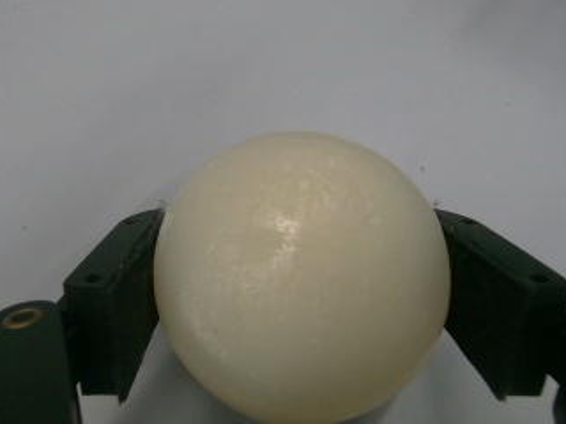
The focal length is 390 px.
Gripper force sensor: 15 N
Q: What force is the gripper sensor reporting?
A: The gripper force sensor reads 15 N.
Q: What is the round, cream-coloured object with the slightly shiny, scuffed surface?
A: It looks like a ball.
Q: I'm trying to figure out how much farther back pixel (211, 69) is than pixel (361, 154). Any idea? Measure in mm.
A: 60 mm.
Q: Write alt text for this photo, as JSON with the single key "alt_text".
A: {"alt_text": "A cream-coloured ball between two dark gripper fingers, over a plain pale surface."}
Q: Depth to the ball located at (299, 276), please. Measure in mm.
A: 71 mm.
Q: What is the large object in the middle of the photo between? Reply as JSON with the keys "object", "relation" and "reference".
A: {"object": "cream-coloured ball", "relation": "between", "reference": "two dark gripper fingers"}
Q: Using depth, how far is pixel (211, 69) from the ball located at (299, 276)? Measure in mm.
A: 104 mm.
Q: camera to pixel (92, 119) longer than camera to pixel (441, 219)? Answer yes or no.
A: Yes.
